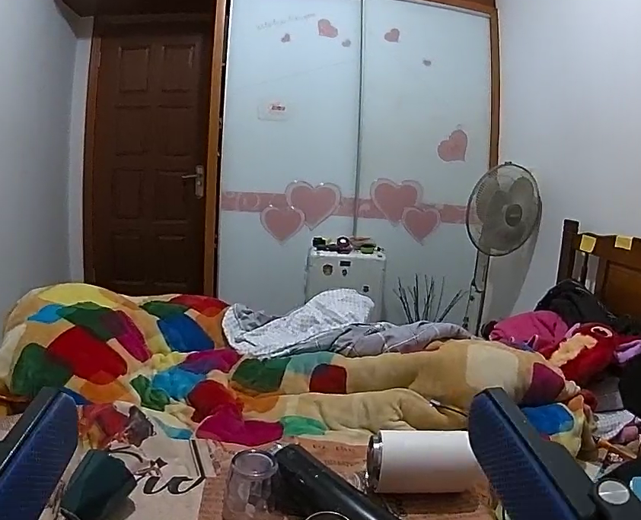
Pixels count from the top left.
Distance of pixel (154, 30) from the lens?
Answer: 9.0 ft
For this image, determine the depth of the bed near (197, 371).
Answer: 3.4 ft
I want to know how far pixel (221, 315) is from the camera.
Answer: 4.4 ft
